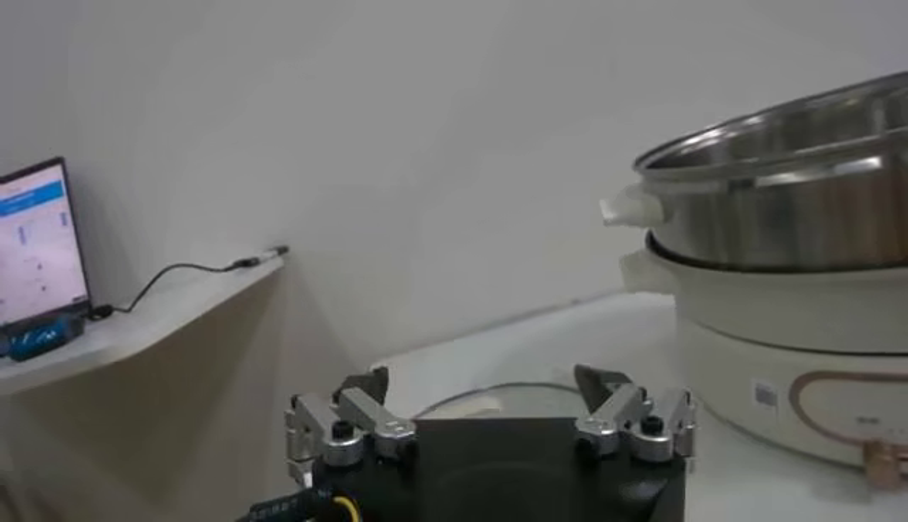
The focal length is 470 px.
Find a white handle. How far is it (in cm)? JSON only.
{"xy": [632, 209], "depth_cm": 36.9}
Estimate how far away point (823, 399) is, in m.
0.292
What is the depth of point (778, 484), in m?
0.312
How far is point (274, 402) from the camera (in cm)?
79.9
